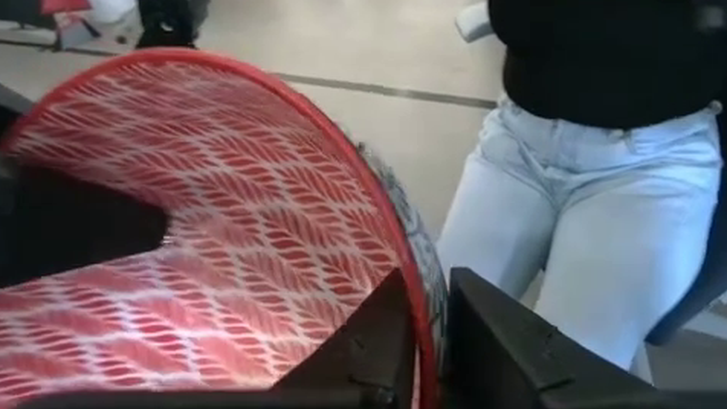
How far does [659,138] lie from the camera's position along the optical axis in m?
0.626

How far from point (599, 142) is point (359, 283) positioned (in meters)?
0.613

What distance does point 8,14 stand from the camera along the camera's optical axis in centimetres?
316.8

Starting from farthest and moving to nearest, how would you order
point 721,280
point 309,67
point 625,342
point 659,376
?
point 309,67, point 659,376, point 721,280, point 625,342

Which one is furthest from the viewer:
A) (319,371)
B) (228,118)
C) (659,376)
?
(659,376)

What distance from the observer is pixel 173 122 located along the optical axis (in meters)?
0.126

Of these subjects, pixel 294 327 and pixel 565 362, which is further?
pixel 294 327

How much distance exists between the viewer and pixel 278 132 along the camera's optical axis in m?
0.119

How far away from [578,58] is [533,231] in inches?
9.73

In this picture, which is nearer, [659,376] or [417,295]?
[417,295]

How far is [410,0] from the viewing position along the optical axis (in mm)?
2680

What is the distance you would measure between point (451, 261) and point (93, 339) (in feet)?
2.090

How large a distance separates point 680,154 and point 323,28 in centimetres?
220.6

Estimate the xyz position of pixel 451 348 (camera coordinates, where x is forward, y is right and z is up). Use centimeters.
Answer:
(9.3, 1.7, -2.7)

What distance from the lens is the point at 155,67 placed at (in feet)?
0.378

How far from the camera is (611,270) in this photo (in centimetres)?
60.3

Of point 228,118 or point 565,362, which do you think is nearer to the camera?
point 565,362

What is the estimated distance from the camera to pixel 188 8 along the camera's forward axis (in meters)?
0.542

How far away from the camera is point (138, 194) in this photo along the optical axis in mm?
140

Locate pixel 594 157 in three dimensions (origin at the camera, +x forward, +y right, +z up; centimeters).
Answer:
(64.9, 31.2, 6.3)

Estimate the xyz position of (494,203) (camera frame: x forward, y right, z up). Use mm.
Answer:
(727, 194, 1)

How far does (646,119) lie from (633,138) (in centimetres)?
2.8

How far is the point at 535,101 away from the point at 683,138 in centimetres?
19.8
